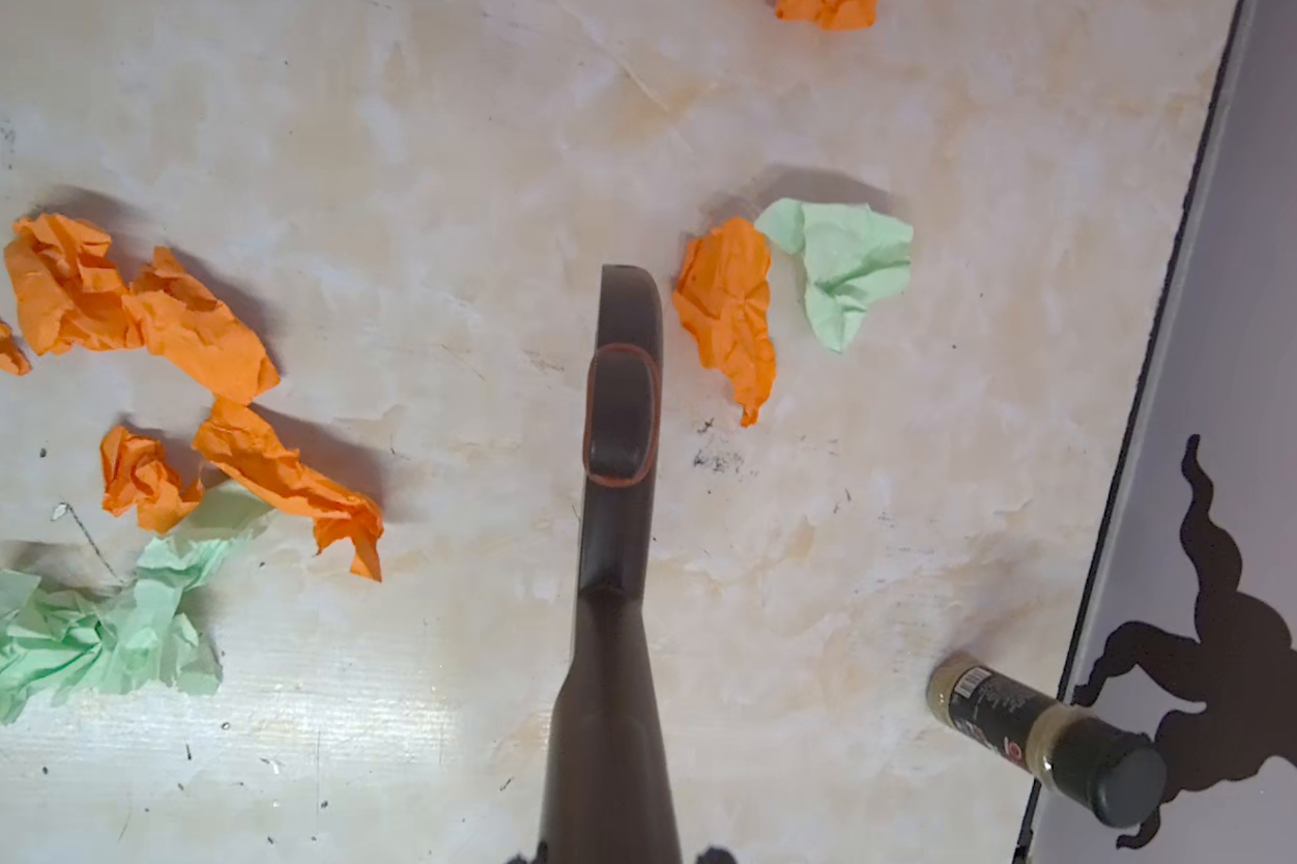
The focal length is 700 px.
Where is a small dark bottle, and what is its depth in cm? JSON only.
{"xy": [1098, 765], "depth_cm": 30.5}
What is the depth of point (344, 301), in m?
0.281
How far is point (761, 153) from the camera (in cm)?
32.0
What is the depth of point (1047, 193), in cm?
36.9
